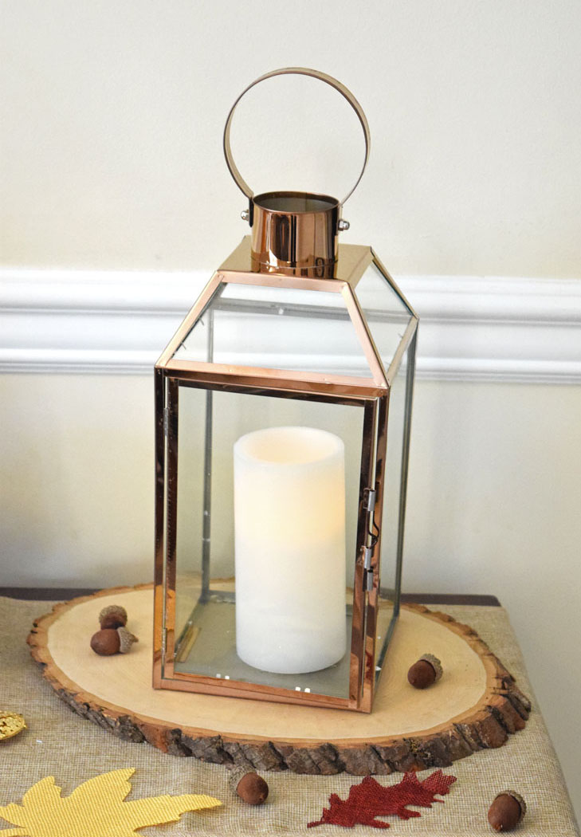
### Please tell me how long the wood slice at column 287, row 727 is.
31.7 centimetres

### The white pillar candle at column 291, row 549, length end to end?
16.1 centimetres

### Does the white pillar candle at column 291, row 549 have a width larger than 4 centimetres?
yes

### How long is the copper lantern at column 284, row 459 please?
40.6 centimetres

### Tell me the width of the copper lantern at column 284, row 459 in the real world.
16.0 centimetres

